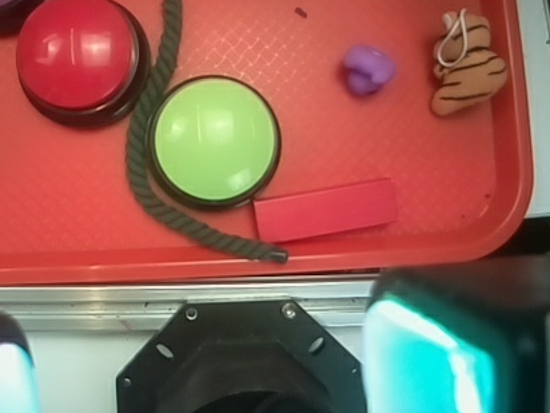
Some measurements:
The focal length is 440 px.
Range to the point at (178, 342)?
26.3cm
At which pixel can you see a metal rail, and how far away, in cm?
(64, 296), 27.0cm
How far into the scene is the point at (36, 155), counting from the camera?
26.8cm
